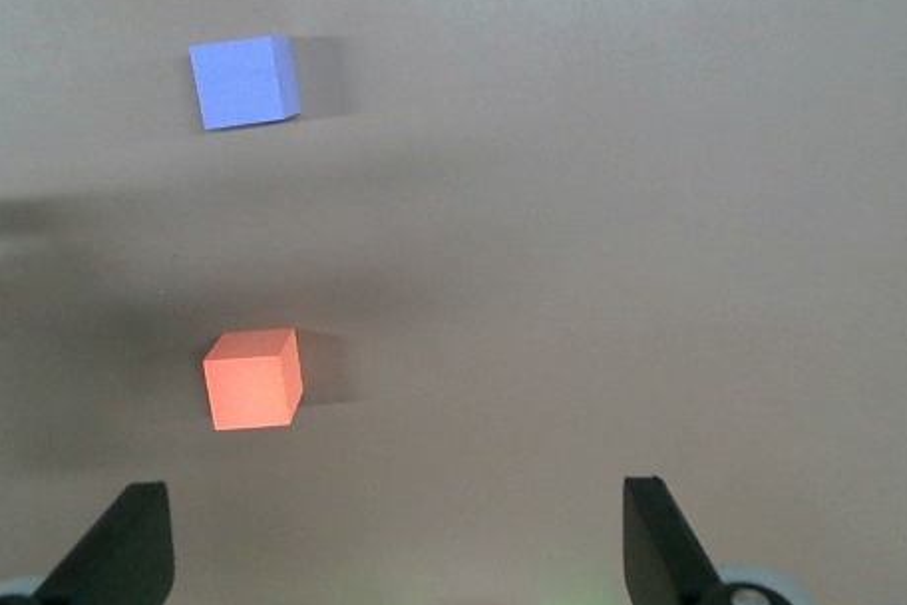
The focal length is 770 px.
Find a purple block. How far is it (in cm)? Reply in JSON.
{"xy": [245, 80], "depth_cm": 55.4}
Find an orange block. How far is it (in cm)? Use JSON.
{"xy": [251, 377], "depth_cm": 61.0}
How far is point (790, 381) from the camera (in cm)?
66.2
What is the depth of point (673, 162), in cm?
62.1
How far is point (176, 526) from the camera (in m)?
0.708
